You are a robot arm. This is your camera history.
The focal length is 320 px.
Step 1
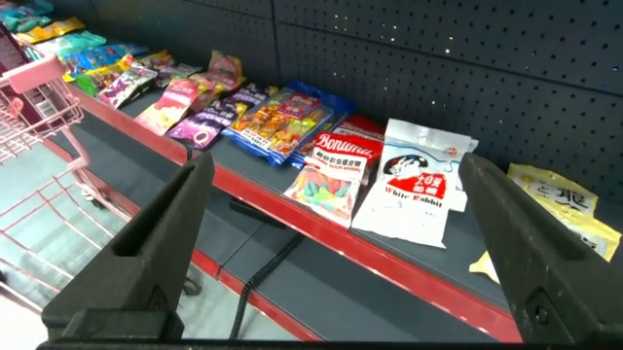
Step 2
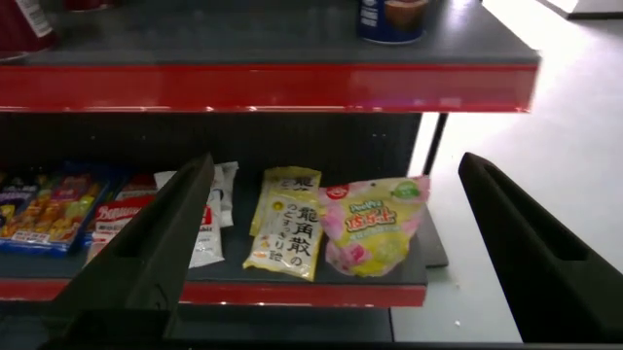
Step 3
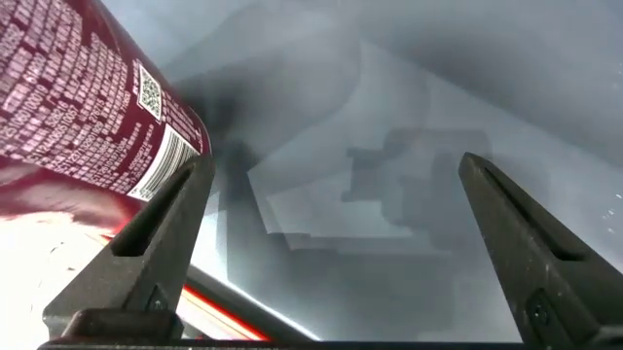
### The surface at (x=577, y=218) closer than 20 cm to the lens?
yes

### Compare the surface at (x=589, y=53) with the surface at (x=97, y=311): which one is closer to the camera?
the surface at (x=97, y=311)

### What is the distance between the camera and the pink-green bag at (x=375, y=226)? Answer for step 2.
about 52.0 cm

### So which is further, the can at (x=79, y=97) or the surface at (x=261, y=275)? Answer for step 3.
the surface at (x=261, y=275)

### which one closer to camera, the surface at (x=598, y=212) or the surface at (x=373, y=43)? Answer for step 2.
the surface at (x=373, y=43)

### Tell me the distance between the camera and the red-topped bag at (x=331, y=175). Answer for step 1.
about 55.6 cm

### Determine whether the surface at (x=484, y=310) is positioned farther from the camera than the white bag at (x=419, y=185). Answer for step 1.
no

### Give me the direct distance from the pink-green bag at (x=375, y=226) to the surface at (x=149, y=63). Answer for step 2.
about 39.0 cm

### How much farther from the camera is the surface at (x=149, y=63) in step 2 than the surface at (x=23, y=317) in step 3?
12.4 cm

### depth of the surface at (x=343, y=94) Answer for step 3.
about 15.9 cm

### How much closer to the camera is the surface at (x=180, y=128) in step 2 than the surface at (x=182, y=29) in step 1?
19.3 cm

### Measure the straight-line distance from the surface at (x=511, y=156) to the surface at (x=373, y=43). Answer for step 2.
about 151.4 cm

